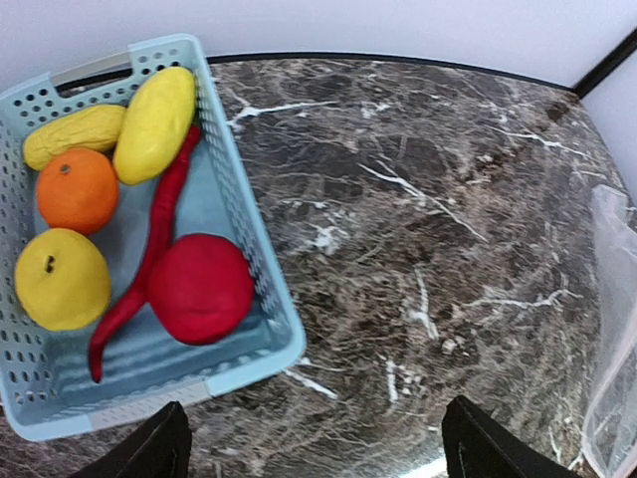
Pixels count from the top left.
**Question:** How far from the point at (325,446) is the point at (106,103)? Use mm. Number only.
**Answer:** 378

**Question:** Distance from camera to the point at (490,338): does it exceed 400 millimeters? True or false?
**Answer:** false

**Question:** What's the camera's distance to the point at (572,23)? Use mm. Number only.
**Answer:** 412

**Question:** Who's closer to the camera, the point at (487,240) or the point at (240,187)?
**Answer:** point at (240,187)

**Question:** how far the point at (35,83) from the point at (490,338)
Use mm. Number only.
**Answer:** 515

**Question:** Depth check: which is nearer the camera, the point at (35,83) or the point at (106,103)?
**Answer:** point at (35,83)

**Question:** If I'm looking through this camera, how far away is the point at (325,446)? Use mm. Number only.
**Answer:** 251

